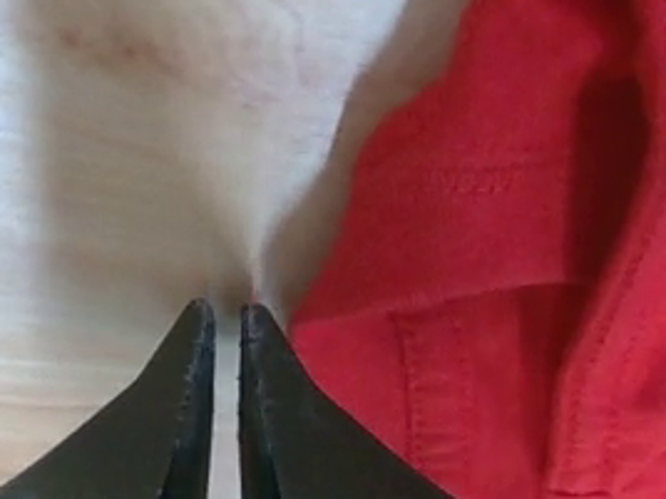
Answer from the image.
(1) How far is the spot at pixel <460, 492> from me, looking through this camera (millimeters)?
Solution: 168 millimeters
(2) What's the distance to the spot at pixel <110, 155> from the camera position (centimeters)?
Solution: 13.4 centimeters
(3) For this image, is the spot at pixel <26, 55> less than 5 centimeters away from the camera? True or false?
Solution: false
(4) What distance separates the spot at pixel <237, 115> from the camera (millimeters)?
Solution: 135 millimeters
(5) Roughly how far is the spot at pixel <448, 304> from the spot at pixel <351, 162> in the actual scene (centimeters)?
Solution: 2.7 centimeters
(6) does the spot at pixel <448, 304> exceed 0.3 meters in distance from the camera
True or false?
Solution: false
